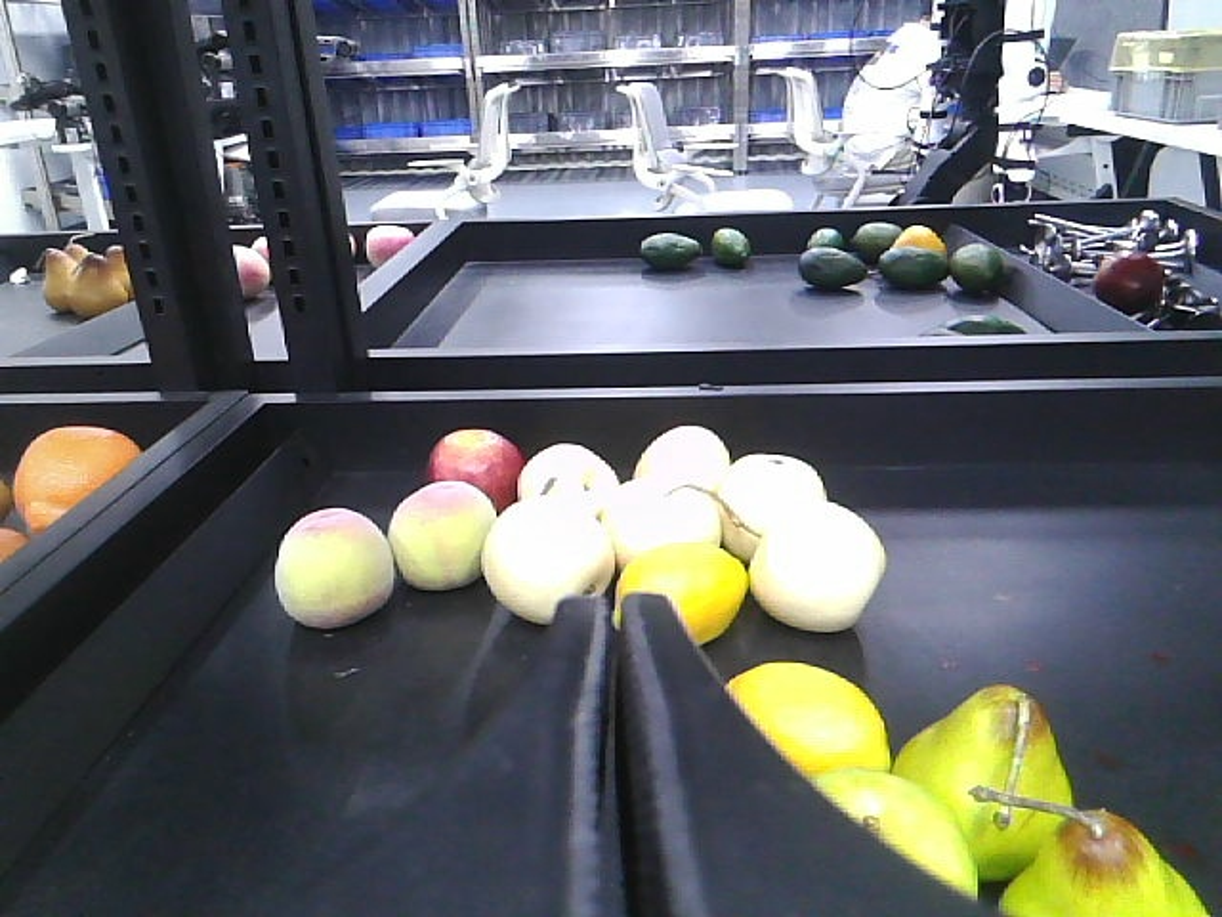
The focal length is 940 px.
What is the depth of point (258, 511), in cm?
75.5
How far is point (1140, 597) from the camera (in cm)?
61.4
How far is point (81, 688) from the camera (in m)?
0.52
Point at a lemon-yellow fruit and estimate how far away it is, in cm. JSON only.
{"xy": [919, 237], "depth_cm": 136.4}
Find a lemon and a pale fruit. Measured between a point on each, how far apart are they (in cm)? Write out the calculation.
Lemon: at (701, 577), depth: about 57.0 cm
Pale fruit: at (443, 520), depth: about 64.4 cm
Offset in the image plane: about 17.0 cm
Depth offset = 64.4 - 57.0 = 7.4 cm
Total distance = sqrt(offset in the image plane^2 + depth offset^2) = sqrt(17.0^2 + 7.4^2) = 18.5 cm
